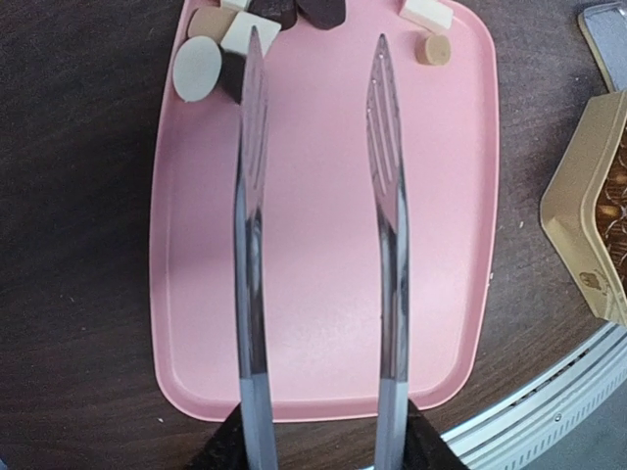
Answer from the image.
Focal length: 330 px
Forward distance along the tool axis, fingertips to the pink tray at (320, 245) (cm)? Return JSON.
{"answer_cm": 11.8}

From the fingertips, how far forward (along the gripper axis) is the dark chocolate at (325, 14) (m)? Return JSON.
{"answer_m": 0.146}

